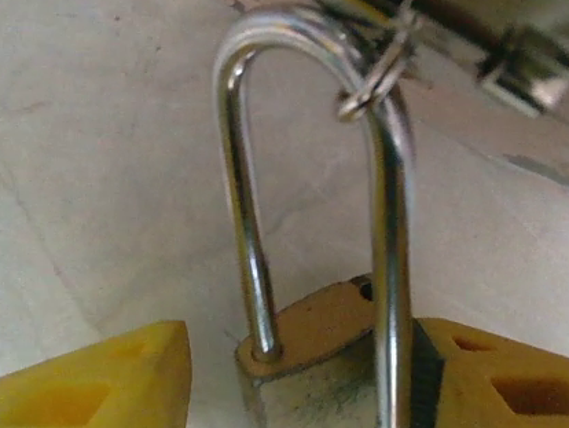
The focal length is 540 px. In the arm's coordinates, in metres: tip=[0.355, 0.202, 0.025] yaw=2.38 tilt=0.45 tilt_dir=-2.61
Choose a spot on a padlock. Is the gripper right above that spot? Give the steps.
Padlock: at (303, 386)
Spot straight below the gripper: (297, 350)
Error right in the image ≈ -0.001 m
Error up in the image ≈ -0.001 m
Image right, in the arm's axes = (cos(yaw), sin(yaw)) = (cos(2.38), sin(2.38)) = (-0.724, 0.690)
Image up, in the arm's axes = (-sin(yaw), cos(yaw)) = (-0.690, -0.724)
Move = error right × image right + error up × image up = -0.001 × (-0.724, 0.690) + (-0.001) × (-0.690, -0.724) = (0.001, 0.000) m
Goal = tip + move = (0.355, 0.202) + (0.001, 0.000) = (0.356, 0.202) m
Distance to move = √(0.001² + 0.000²) = 0.001 m
Lined up (within 0.02 m)? 0.001 < 0.02, so yes
